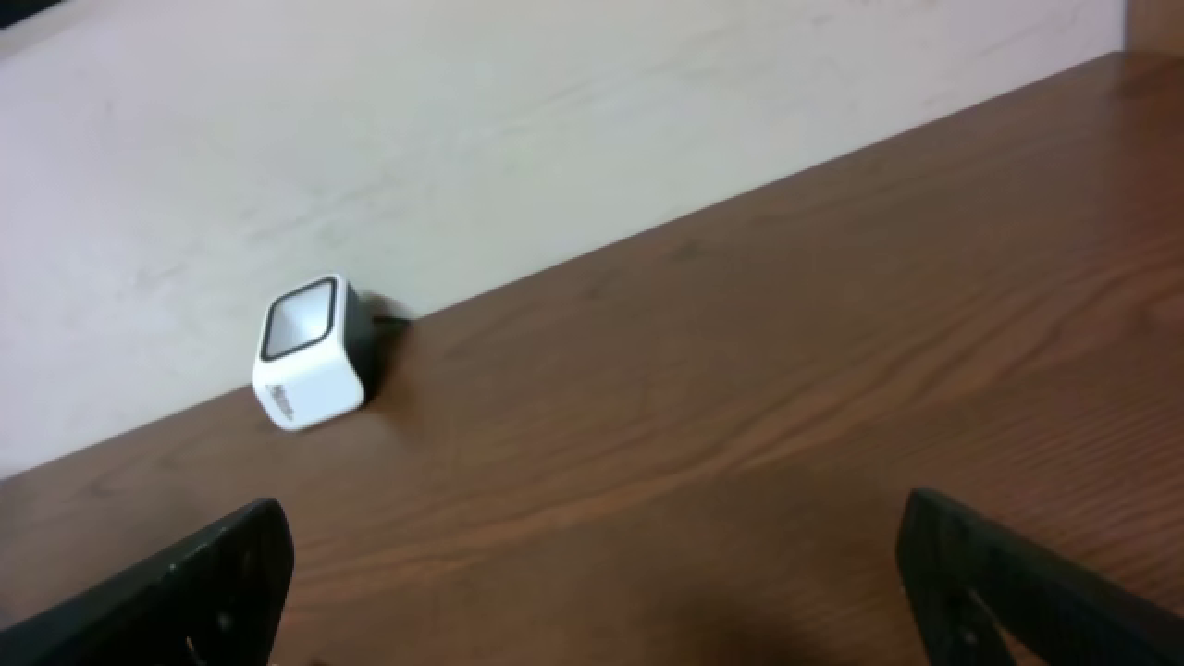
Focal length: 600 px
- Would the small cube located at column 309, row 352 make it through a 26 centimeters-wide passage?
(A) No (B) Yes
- (B) Yes
